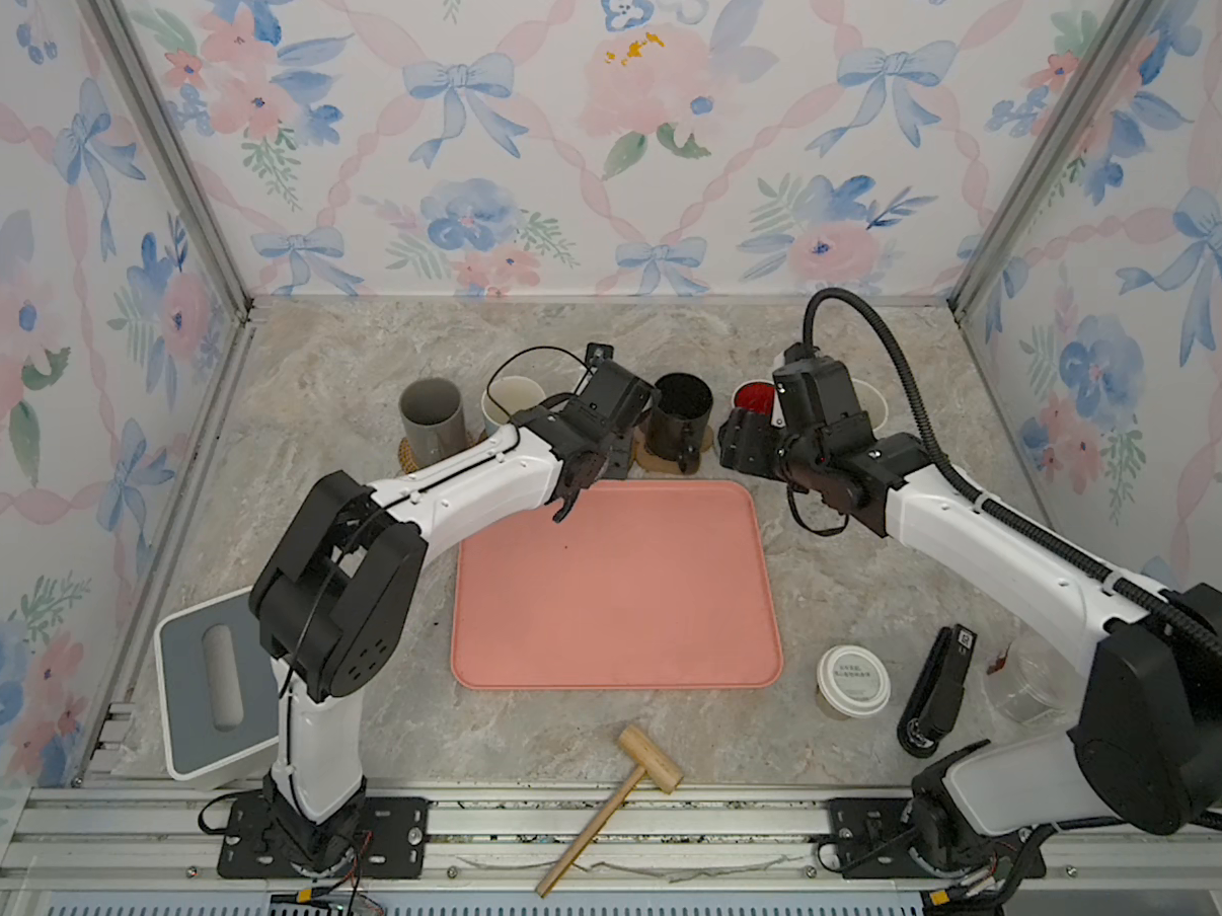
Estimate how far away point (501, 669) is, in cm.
85.9
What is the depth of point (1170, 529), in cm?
83.9
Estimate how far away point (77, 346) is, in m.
0.859
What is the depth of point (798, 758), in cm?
80.7
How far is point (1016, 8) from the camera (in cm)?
90.6
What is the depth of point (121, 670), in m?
0.901
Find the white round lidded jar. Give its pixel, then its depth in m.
(853, 681), 0.792 m
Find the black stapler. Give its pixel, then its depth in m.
(931, 712), 0.795 m
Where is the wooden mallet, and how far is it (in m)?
(658, 771), 0.780 m
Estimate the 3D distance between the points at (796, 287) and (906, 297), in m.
0.182
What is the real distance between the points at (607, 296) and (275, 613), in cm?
84.7
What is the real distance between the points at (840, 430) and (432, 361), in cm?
65.9
